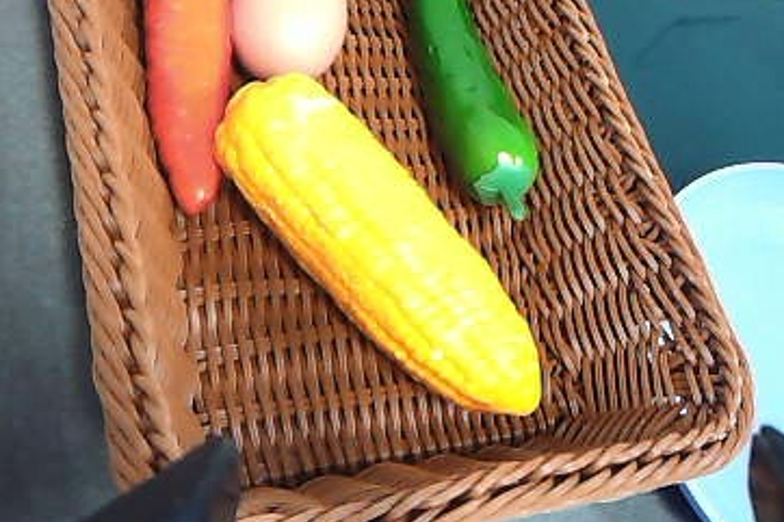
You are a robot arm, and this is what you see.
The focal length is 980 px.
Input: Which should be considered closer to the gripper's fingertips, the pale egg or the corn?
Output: the corn
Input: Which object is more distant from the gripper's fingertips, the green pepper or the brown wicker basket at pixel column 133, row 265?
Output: the green pepper
